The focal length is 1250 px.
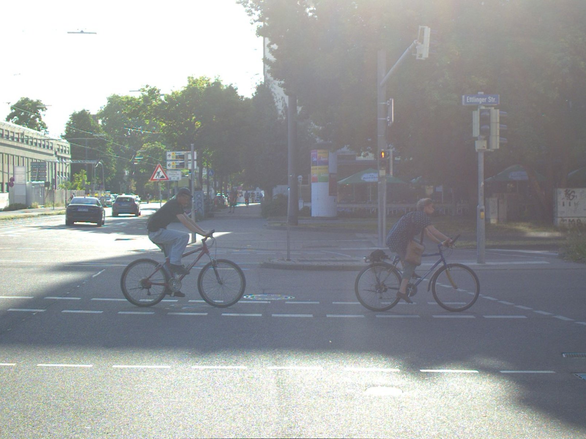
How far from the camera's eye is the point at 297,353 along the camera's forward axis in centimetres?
1260

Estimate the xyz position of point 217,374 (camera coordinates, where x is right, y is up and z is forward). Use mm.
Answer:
(-669, -1357, 11039)

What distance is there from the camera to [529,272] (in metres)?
23.5

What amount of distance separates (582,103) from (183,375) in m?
40.3

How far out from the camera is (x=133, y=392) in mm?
9983

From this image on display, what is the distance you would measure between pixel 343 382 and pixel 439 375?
1.07m

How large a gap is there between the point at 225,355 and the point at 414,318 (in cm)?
448

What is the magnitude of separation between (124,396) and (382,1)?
127 ft

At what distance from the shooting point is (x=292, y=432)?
8.36 m

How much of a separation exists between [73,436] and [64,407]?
115 centimetres

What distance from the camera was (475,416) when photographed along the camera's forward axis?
9.28 meters

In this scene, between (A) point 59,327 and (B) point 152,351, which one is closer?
(B) point 152,351

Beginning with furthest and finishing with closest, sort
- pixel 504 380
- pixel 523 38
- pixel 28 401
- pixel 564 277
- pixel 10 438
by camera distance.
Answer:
pixel 523 38
pixel 564 277
pixel 504 380
pixel 28 401
pixel 10 438

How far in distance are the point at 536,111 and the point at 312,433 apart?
3651 cm

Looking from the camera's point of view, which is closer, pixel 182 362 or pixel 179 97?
pixel 182 362

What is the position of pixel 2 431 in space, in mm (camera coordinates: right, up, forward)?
(-1913, -1390, 8242)

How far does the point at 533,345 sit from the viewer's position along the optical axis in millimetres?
13826

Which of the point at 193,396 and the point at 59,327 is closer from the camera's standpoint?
the point at 193,396

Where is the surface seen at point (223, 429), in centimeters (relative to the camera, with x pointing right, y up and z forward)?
(-47, -141, 846)

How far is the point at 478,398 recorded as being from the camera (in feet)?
32.8

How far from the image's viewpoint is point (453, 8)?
1802 inches

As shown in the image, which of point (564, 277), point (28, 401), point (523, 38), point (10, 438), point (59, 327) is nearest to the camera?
point (10, 438)

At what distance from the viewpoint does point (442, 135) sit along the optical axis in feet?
154
